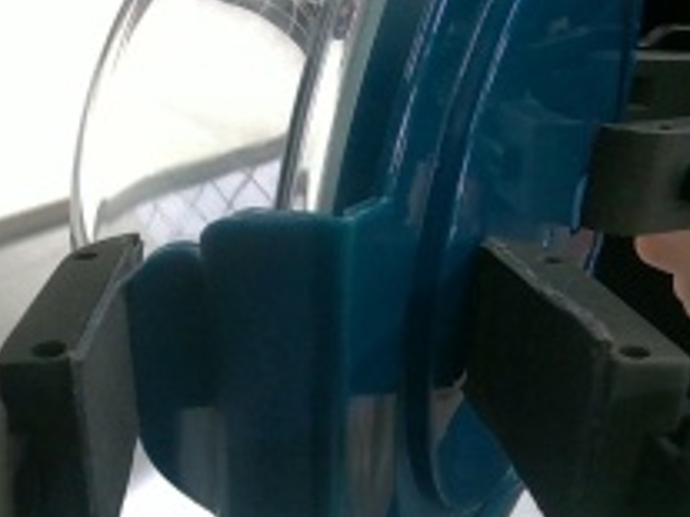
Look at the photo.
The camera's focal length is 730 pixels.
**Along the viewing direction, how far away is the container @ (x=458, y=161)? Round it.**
About 4 inches.

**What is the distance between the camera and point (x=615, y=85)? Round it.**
About 7 inches.

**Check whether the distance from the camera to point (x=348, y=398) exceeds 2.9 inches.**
Yes.

